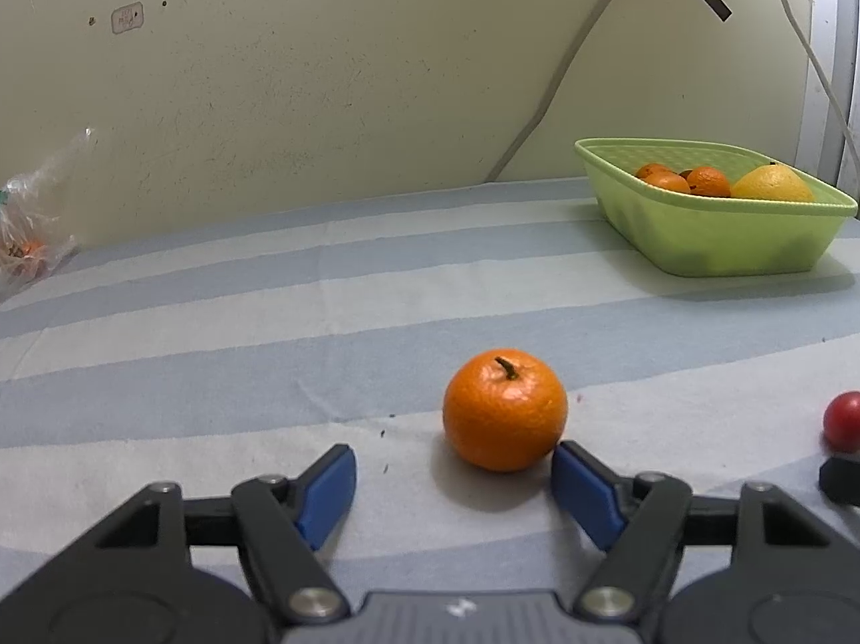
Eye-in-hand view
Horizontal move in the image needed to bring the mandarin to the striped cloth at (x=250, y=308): left.
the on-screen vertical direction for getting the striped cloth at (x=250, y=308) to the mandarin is down
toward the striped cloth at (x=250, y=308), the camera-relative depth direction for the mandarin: farther
